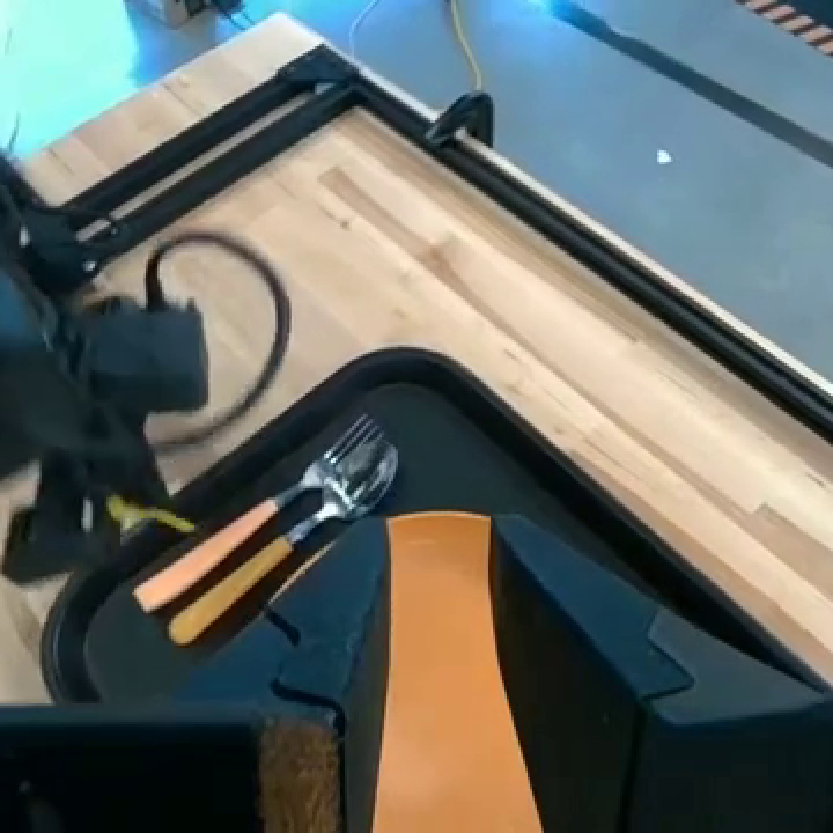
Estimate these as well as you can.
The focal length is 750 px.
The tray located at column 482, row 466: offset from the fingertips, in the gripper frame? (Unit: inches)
Right by 2.6 inches, down by 6.6 inches, forward by 15.8 inches
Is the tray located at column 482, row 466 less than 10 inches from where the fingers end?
No
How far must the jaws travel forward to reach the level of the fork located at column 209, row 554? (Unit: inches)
13.9 inches
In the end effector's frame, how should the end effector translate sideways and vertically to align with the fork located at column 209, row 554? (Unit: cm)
Left by 12.5 centimetres, down by 21.2 centimetres
